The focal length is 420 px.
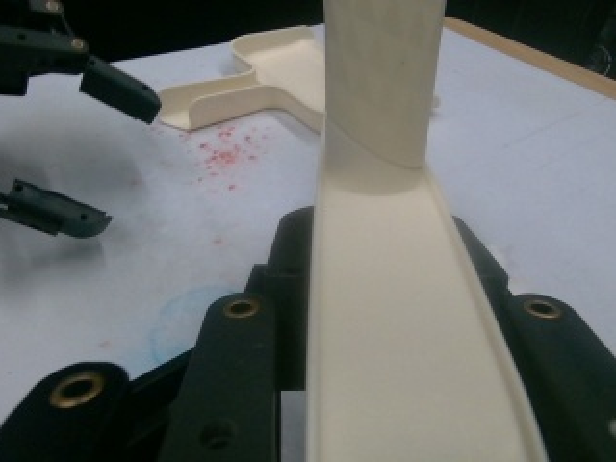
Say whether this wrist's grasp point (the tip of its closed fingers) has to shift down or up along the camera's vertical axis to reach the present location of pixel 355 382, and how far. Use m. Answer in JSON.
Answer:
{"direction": "down", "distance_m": 0.017}

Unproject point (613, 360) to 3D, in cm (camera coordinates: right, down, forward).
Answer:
(4.5, 1.9, 5.8)

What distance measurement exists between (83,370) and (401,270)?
0.055 meters

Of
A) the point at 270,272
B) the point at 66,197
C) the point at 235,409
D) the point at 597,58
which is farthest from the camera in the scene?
the point at 597,58

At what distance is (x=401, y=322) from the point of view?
7.1cm

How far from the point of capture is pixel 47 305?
0.628ft

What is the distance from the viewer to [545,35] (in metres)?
1.496

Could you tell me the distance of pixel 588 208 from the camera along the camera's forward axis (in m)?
0.242

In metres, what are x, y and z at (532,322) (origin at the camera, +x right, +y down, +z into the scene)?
(0.037, 0.015, 0.067)

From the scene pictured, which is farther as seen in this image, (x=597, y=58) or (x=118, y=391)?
(x=597, y=58)

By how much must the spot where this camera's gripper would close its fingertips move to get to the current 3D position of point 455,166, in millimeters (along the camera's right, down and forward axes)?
(82, -49, 160)

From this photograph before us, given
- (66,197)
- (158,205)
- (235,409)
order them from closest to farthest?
(235,409), (66,197), (158,205)

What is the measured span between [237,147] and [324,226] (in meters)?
0.208

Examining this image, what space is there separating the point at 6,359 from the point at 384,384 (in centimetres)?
17.4

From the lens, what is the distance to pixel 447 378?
0.062 m

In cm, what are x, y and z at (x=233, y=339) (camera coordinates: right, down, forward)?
(-1.1, 1.7, 6.6)

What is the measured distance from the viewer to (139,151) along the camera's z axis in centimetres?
27.9

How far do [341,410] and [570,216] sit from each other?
0.772 feet

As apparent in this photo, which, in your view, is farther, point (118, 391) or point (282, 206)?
point (282, 206)

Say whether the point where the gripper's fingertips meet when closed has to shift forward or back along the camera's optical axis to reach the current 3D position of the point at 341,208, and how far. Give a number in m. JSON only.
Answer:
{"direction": "back", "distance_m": 0.019}

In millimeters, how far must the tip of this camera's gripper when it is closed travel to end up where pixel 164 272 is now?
127

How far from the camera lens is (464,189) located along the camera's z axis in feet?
0.837

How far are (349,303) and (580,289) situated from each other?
0.178 metres

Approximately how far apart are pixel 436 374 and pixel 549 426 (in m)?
0.016

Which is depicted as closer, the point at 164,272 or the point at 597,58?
the point at 164,272

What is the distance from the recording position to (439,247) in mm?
83

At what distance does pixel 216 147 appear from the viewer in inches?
11.13
